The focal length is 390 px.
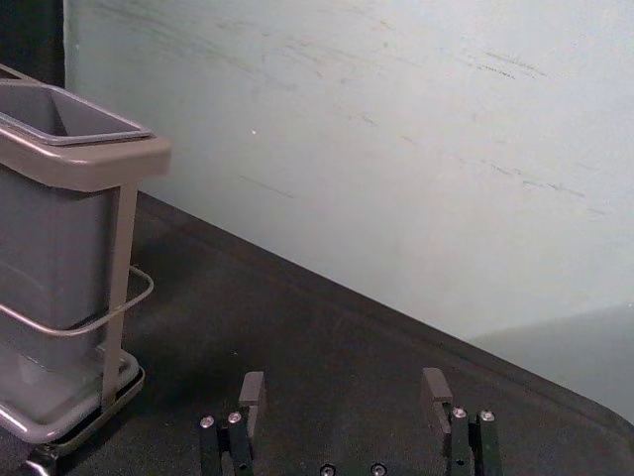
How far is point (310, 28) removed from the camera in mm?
617

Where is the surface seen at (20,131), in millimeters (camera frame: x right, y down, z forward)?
(-103, -37, 134)

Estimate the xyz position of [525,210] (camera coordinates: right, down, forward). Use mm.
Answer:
(332, -45, 616)

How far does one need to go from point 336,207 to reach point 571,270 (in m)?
0.401

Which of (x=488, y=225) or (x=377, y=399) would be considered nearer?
(x=377, y=399)

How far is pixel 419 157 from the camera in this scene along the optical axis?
63.7cm

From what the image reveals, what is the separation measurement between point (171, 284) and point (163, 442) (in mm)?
151

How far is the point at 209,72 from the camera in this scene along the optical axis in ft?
2.278

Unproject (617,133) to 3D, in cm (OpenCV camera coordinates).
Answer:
(42.3, -14.9, 54.3)

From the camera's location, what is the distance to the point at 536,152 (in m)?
0.582

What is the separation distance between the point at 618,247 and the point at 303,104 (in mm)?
548

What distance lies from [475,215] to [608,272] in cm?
22.2

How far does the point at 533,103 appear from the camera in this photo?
0.561 m

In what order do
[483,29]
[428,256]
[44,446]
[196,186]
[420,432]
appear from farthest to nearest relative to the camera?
[196,186]
[428,256]
[483,29]
[420,432]
[44,446]

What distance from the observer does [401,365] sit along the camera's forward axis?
1.138 ft

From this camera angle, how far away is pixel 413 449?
0.279m

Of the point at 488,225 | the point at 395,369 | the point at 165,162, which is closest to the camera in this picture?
the point at 165,162

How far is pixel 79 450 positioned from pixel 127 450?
0.93 inches

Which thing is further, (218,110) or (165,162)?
(218,110)

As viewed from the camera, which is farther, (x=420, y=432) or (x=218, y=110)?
(x=218, y=110)

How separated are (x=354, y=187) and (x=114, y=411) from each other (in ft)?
1.746

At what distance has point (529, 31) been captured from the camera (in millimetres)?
532

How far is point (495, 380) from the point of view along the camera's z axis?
0.371 m
